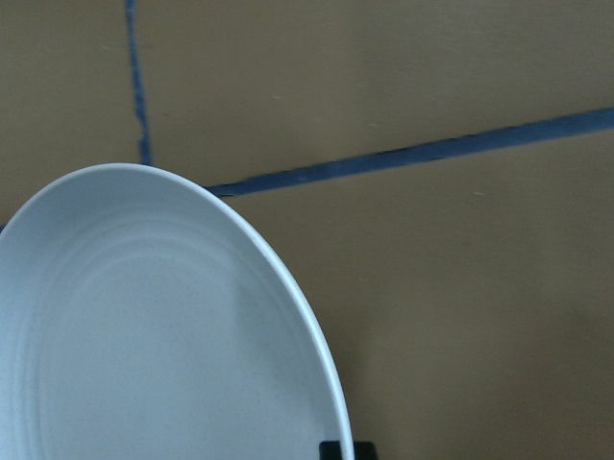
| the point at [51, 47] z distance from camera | 0.340 meters |
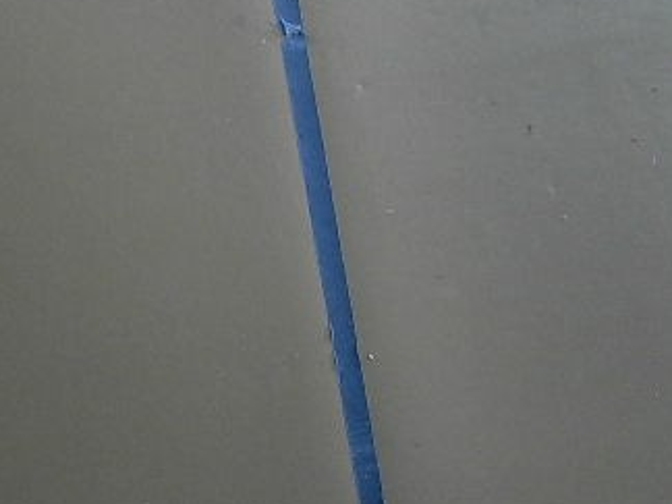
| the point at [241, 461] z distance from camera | 0.373 meters |
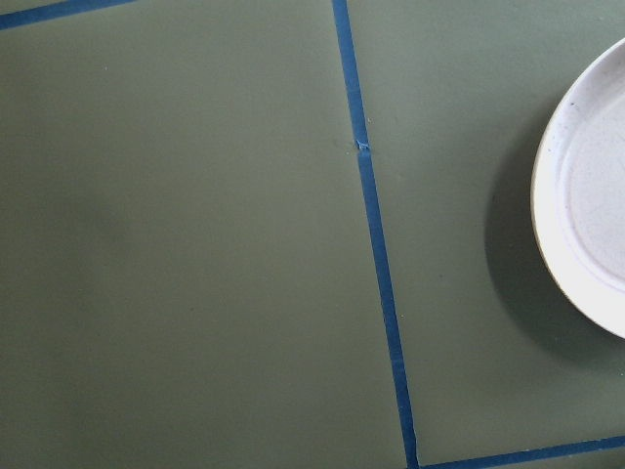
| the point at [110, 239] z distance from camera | 0.343 meters |
